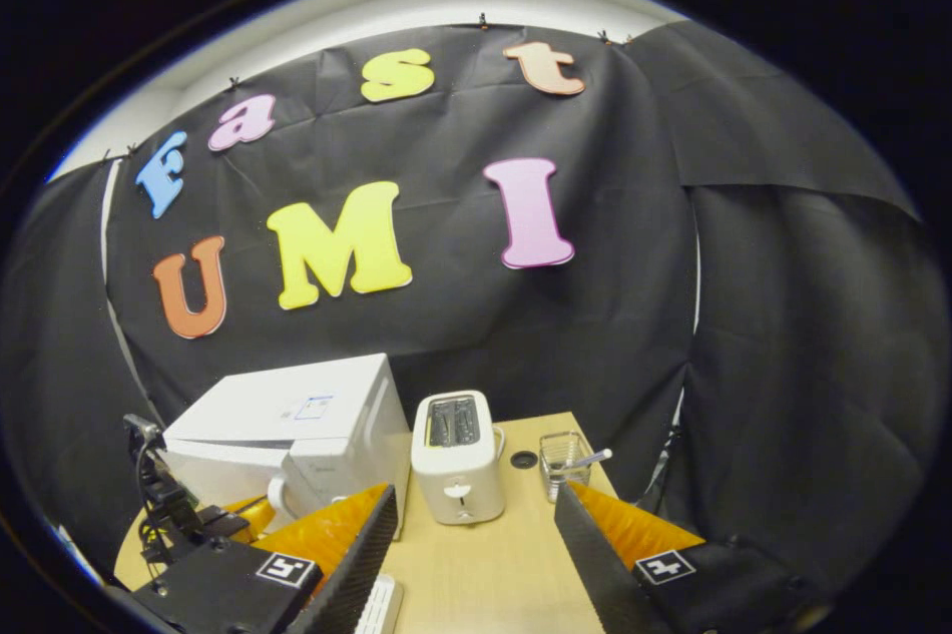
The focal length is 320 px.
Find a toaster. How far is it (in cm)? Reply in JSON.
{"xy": [457, 449], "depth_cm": 45.2}
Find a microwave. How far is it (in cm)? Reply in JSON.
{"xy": [293, 434], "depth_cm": 37.4}
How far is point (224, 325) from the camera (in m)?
0.727
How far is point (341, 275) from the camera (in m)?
0.732
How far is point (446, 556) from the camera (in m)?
0.417
